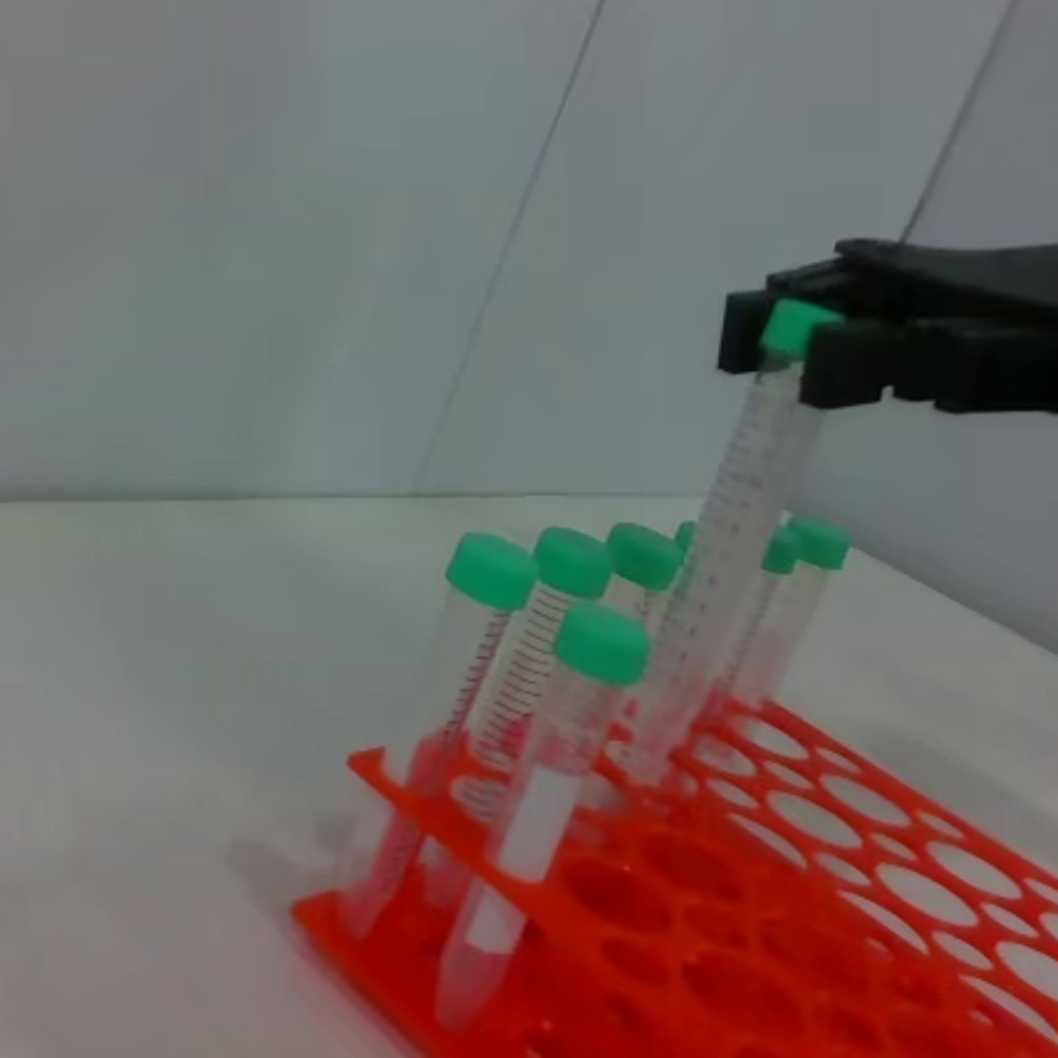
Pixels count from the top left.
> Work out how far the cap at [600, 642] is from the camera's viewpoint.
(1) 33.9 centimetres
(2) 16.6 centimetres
(1) 33.9 centimetres
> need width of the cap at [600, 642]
2.0 centimetres
